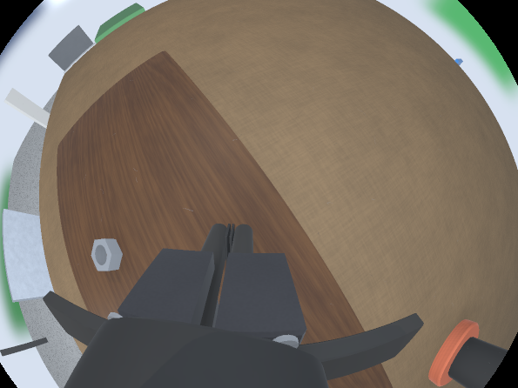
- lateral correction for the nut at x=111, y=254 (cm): left 9
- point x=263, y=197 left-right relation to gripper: right
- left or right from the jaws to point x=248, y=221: right
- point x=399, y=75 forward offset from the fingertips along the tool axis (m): 0.08
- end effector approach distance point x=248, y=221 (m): 0.01
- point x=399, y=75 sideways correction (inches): right 8
